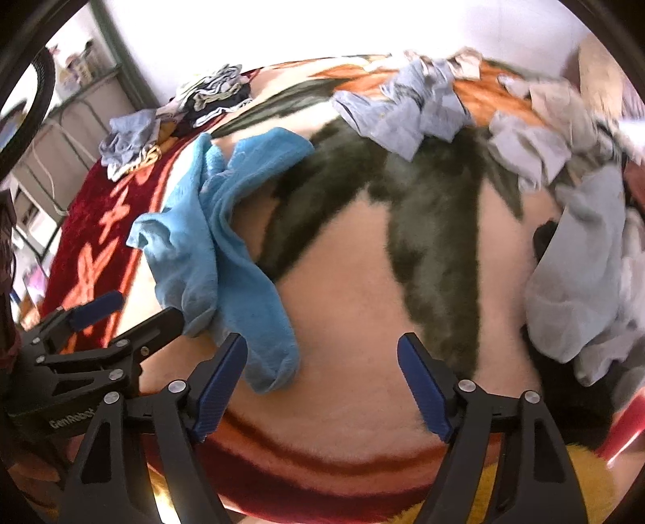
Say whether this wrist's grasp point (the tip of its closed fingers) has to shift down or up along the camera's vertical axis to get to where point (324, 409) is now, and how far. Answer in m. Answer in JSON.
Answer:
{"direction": "down", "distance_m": 0.051}

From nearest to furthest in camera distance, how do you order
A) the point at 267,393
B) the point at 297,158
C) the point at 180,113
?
the point at 267,393
the point at 297,158
the point at 180,113

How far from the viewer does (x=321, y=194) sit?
0.199m

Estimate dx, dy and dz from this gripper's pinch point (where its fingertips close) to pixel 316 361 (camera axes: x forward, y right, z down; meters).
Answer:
(0.024, -0.005, 0.023)

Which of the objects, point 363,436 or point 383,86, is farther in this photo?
point 383,86

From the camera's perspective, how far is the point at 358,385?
14.1cm

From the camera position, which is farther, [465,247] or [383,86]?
[383,86]

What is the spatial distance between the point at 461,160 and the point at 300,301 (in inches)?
7.29

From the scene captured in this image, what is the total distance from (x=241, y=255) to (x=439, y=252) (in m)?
0.144

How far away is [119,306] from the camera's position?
6.47 inches

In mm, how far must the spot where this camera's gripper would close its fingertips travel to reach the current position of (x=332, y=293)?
45

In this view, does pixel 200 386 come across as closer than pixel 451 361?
Yes

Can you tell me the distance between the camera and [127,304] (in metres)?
0.207

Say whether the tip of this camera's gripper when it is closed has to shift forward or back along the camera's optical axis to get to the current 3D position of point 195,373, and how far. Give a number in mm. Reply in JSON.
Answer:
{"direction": "back", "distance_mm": 51}

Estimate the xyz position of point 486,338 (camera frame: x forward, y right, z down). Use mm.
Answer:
(134, 108, 46)

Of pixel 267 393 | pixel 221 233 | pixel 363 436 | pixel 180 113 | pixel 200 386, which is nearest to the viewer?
pixel 200 386

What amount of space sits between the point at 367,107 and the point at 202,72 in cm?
41.2

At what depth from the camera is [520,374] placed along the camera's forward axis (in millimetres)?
117

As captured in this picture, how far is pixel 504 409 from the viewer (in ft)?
0.189

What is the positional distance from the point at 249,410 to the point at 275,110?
0.347 meters

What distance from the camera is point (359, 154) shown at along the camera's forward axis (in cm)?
20.5

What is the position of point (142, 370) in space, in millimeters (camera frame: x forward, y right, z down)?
(90, -89, 49)

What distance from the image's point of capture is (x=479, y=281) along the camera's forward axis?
0.147 meters

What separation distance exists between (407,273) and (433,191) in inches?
2.90

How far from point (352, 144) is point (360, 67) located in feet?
1.107

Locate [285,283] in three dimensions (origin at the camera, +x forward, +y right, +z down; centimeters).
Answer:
(18.0, -2.8, 1.0)

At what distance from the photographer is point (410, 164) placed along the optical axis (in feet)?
0.630
